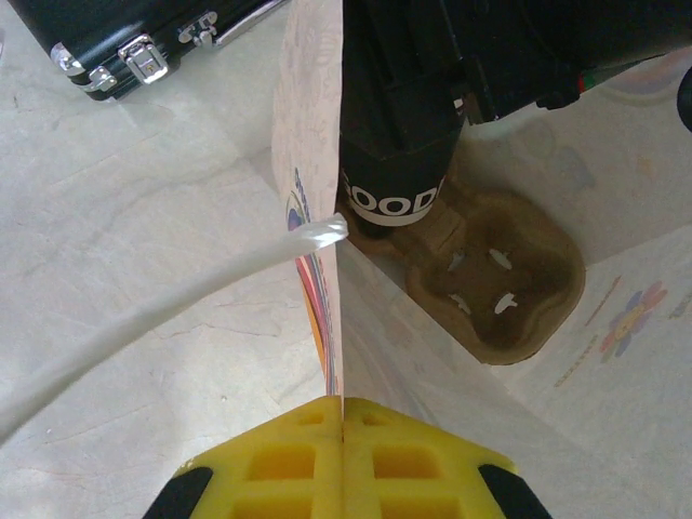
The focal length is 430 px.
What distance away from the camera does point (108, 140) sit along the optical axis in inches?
14.03

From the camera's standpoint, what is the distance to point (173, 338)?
1.101 ft

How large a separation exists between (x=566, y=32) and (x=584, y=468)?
1.063ft

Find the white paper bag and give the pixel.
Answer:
[308, 130]

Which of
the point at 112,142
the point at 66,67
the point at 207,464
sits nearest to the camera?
the point at 207,464

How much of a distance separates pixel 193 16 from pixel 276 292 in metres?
0.222

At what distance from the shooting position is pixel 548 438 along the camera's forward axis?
31.7 cm

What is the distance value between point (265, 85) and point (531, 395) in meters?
0.330

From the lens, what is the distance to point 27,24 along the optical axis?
302 mm

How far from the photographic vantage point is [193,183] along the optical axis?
0.351 meters

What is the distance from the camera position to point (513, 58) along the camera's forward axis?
0.369ft

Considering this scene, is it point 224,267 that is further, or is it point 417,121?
point 224,267

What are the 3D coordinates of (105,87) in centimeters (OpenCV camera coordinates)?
(-18.1, -13.4, 32.4)

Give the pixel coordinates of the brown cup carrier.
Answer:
(519, 292)

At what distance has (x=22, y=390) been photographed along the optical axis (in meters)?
0.330

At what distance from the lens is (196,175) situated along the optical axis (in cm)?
35.2

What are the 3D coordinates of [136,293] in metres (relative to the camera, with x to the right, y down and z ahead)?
(-0.163, 0.026, 0.340)

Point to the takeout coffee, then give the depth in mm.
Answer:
[395, 173], 194 mm

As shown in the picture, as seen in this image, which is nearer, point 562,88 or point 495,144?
point 562,88

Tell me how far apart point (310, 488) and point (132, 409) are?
323 millimetres
